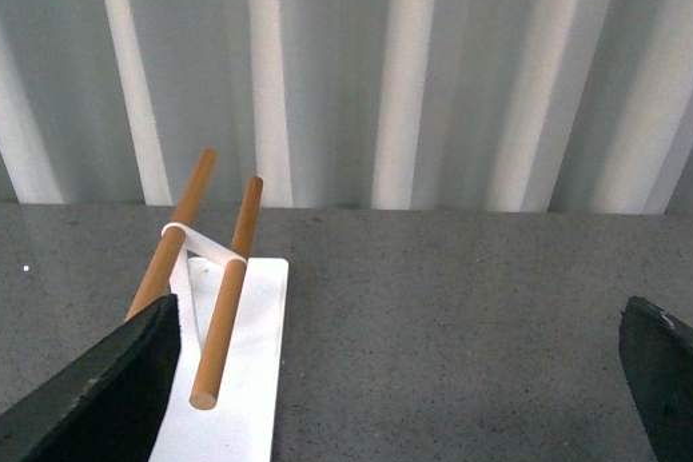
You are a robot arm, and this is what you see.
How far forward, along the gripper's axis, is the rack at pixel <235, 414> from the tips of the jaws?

The rack at pixel <235, 414>: 19.7 cm.

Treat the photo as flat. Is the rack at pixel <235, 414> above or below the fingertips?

The rack at pixel <235, 414> appears below the fingertips in the photo.

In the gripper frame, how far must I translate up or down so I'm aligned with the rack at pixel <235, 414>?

Go 27.3 cm down.

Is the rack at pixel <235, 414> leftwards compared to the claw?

yes

